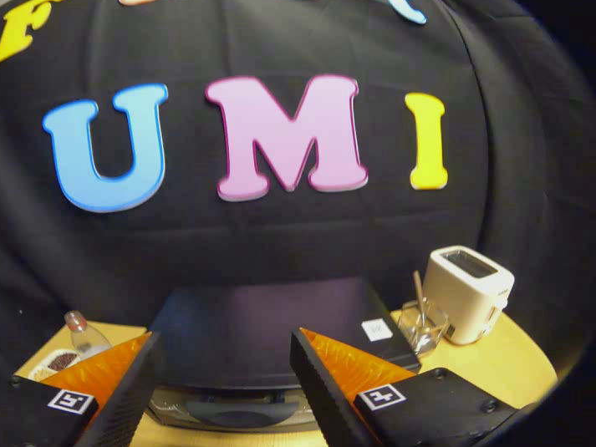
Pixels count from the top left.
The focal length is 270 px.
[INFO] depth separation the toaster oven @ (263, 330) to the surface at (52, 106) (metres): 0.052
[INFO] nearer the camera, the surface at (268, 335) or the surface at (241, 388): surface at (241, 388)
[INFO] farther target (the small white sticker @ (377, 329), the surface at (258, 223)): surface at (258, 223)
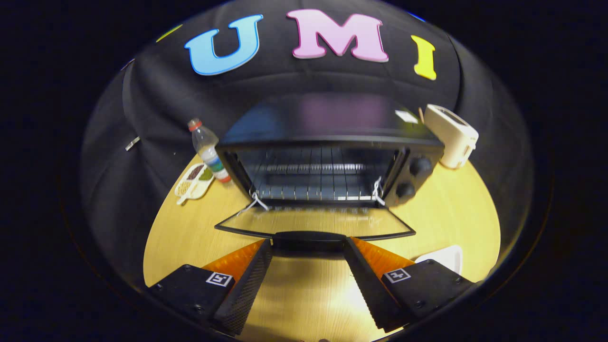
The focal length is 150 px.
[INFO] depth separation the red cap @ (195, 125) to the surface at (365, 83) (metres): 0.221
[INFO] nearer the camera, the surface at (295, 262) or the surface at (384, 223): surface at (295, 262)
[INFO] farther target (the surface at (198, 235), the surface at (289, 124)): surface at (198, 235)
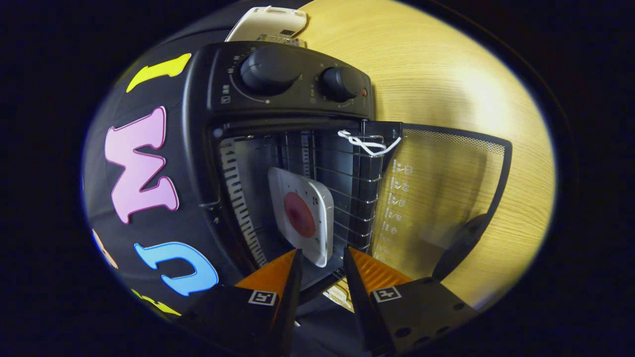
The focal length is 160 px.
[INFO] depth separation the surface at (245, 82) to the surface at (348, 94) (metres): 0.043
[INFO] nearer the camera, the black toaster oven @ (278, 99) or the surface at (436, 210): black toaster oven @ (278, 99)
